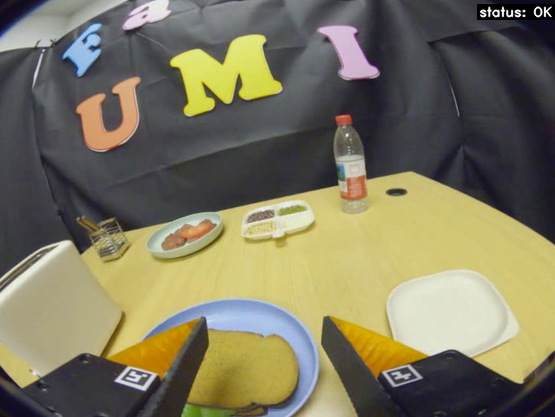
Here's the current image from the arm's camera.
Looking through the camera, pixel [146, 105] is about 27 inches away.
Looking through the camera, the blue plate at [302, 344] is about 7 inches away.
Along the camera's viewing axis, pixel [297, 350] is 7 inches out.
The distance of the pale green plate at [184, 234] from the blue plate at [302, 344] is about 17 inches.
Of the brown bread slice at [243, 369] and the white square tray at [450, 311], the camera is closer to the brown bread slice.
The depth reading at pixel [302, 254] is 15 inches.
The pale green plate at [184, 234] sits 21 inches from the camera.
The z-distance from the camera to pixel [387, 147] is 32 inches.
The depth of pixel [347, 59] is 27 inches.
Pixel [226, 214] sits 27 inches from the camera.
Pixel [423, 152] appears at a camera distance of 31 inches.
